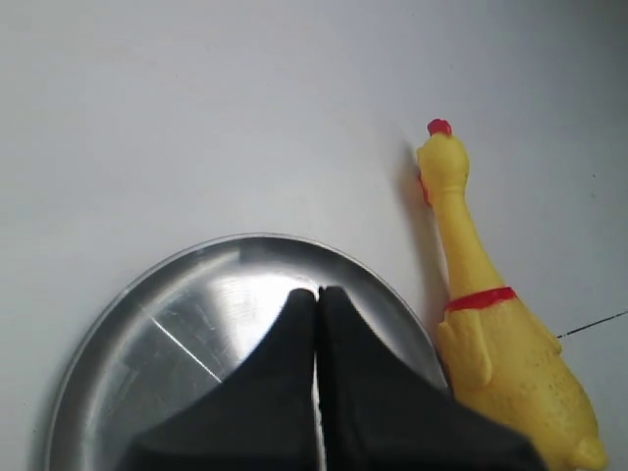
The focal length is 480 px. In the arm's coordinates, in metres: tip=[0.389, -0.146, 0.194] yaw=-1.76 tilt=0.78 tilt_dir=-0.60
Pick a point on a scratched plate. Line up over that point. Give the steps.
Scratched plate: at (180, 329)
Where the gripper would land: (193, 369)
Gap right in the image: about -0.010 m
Gap up in the image: about 0.024 m
Image right, in the arm's axes = (cos(yaw), sin(yaw)) = (cos(-1.76), sin(-1.76)) = (-0.188, -0.982)
Image up, in the arm's axes = (-sin(yaw), cos(yaw)) = (0.982, -0.188)
Move = gap right * image right + gap up * image up = -0.010 * (-0.188, -0.982) + 0.024 * (0.982, -0.188) = (0.025, 0.005) m
New position = tip + move = (0.389, -0.146) + (0.025, 0.005) = (0.414, -0.141) m
Distance to move = sqrt(0.025^2 + 0.005^2) = 0.025 m
Lined up before the move (within 0.02 m)? 0.025 >= 0.02, so no
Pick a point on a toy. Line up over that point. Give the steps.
Toy: at (508, 372)
Where the gripper would land: (193, 369)
Gap right in the image: about 0.188 m
Gap up in the image: about -0.002 m
Image right, in the arm's axes = (cos(yaw), sin(yaw)) = (cos(-1.76), sin(-1.76)) = (-0.188, -0.982)
Image up, in the arm's axes = (-sin(yaw), cos(yaw)) = (0.982, -0.188)
Move = gap right * image right + gap up * image up = 0.188 * (-0.188, -0.982) + (-0.002) * (0.982, -0.188) = (-0.037, -0.184) m
New position = tip + move = (0.389, -0.146) + (-0.037, -0.184) = (0.352, -0.330) m
Distance to move = sqrt((-0.037)^2 + (-0.184)^2) = 0.188 m
Lined up before the move (within 0.02 m)? 0.188 >= 0.02, so no
